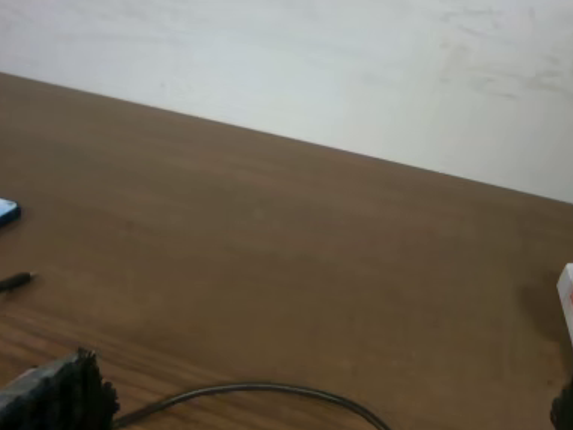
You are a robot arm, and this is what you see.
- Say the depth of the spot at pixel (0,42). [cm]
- 71.2 centimetres
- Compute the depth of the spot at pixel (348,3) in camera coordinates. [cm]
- 54.4 centimetres
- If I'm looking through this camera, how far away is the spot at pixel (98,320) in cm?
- 33.9 centimetres
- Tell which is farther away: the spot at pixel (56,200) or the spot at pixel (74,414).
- The spot at pixel (56,200)
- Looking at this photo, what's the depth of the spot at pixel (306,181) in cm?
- 54.7 centimetres
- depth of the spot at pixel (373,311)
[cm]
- 37.1 centimetres
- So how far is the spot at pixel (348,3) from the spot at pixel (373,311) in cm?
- 35.9 centimetres
